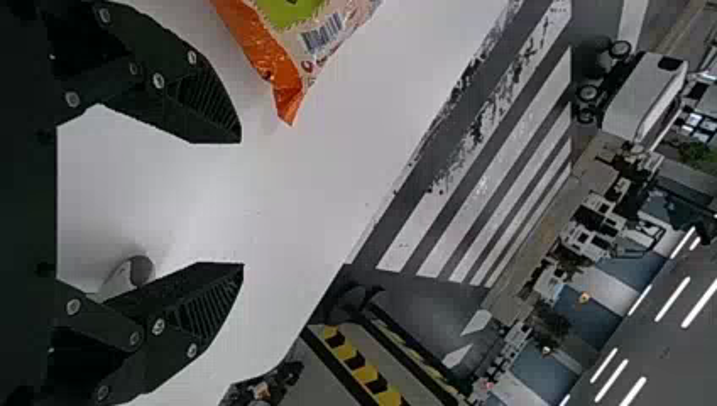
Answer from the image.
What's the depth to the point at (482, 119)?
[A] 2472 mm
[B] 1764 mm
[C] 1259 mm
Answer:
A
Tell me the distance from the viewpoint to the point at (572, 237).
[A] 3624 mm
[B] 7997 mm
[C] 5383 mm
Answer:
B
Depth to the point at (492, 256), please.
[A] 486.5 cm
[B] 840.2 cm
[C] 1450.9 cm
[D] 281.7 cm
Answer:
A
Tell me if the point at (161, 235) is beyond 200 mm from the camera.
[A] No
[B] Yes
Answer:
B
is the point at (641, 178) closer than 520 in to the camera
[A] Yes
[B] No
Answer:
A
